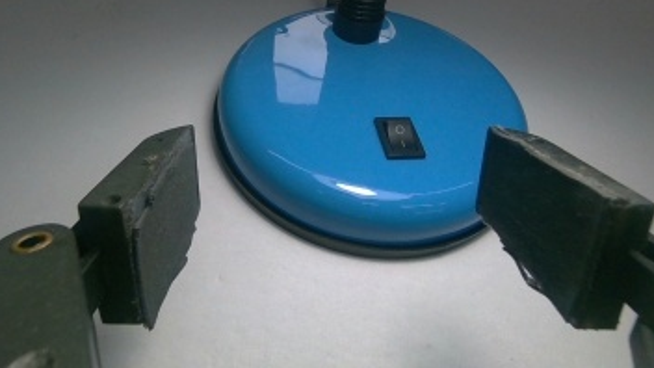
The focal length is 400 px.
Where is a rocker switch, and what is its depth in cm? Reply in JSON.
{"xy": [400, 134], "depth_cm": 15.6}
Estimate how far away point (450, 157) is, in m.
0.153
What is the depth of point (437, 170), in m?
0.149
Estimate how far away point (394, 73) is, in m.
0.183
